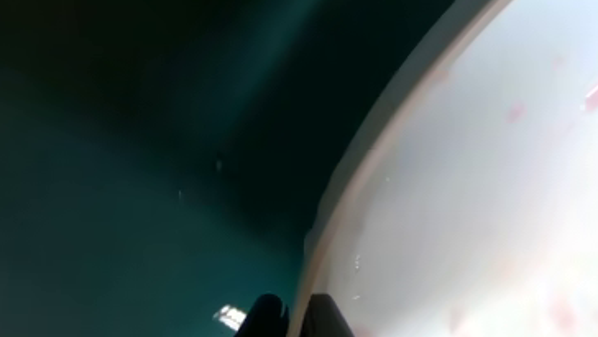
distance from the plate at column 587, row 163 to pixel column 500, row 171: 0.6 inches
the plate at column 587, row 163 distance from lens: 3.6 inches
pixel column 434, row 258 camera range: 3.8 inches
pixel column 385, row 107 distance from viewpoint: 3.3 inches
depth reading for pixel column 385, row 78: 3.2 inches
dist pixel column 541, row 209 to pixel column 12, row 253: 4.0 inches
measured depth of pixel column 541, row 209: 3.8 inches
